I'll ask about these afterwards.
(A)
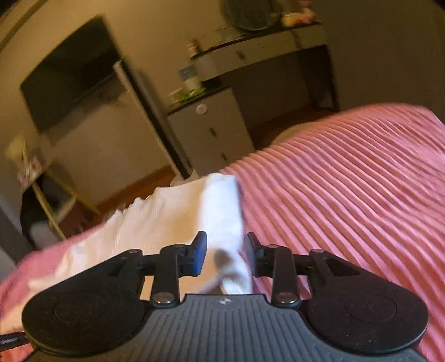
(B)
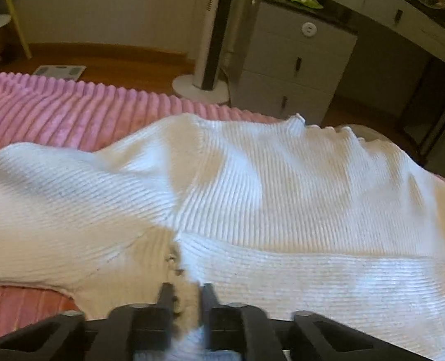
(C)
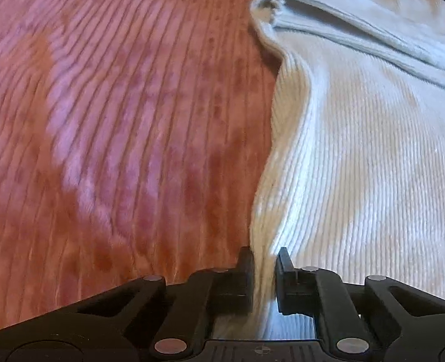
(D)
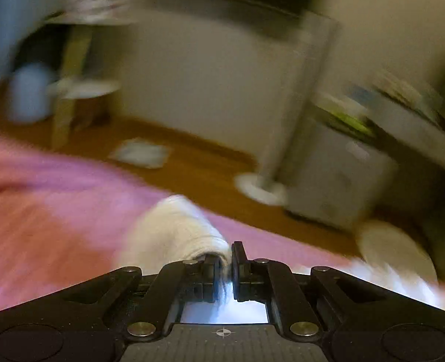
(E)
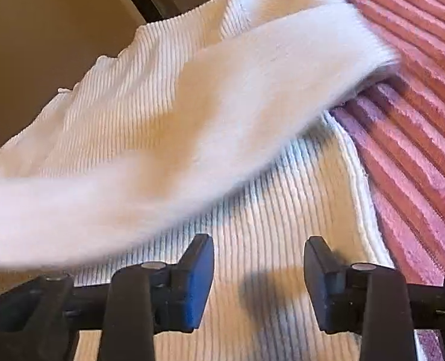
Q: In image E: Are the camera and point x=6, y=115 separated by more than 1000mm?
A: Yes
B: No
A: A
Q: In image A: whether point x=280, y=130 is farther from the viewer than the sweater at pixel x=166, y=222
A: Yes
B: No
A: A
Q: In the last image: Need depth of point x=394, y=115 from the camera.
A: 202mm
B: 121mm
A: A
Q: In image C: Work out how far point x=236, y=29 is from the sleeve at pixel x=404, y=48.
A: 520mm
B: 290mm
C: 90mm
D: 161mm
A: D
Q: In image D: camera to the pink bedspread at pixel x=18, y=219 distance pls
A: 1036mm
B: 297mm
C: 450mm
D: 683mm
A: B
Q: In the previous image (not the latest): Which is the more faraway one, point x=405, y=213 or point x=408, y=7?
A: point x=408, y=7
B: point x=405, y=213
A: B
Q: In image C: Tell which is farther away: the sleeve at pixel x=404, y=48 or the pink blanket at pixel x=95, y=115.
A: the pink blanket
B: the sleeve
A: B
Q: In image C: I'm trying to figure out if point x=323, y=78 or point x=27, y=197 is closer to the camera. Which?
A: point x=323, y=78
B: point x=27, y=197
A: B
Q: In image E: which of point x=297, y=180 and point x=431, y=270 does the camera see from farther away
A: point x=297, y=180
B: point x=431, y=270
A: A
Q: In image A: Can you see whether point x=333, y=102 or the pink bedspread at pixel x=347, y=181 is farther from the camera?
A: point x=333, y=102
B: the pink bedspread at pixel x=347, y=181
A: A
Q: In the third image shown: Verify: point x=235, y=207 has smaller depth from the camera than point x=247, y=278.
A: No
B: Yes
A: A
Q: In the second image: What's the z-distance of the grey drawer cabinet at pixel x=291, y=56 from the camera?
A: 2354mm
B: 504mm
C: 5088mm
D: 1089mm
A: D
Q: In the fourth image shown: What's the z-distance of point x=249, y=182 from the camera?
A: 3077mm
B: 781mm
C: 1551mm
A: C
